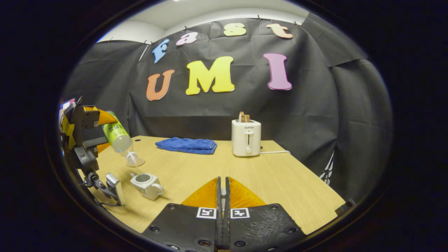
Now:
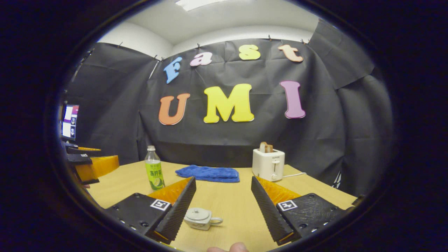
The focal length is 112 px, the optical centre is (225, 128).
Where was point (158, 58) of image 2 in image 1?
[147, 43]
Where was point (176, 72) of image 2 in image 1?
[163, 53]
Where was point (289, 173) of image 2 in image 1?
[269, 149]
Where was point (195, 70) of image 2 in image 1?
[180, 48]
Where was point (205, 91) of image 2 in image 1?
[187, 65]
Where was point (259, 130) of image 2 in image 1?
[240, 100]
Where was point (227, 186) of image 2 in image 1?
[199, 157]
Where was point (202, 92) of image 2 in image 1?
[185, 66]
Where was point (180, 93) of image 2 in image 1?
[165, 70]
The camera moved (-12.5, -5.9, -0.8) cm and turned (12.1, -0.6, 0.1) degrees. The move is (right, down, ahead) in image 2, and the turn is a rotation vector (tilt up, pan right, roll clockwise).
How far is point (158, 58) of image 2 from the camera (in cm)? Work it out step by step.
Match in image 1: (147, 43)
Lens distortion: too large to triangulate
Estimated depth: about 101.7 cm
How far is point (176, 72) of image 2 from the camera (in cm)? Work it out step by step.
Match in image 1: (163, 53)
Lens distortion: too large to triangulate
Estimated depth: about 94.1 cm
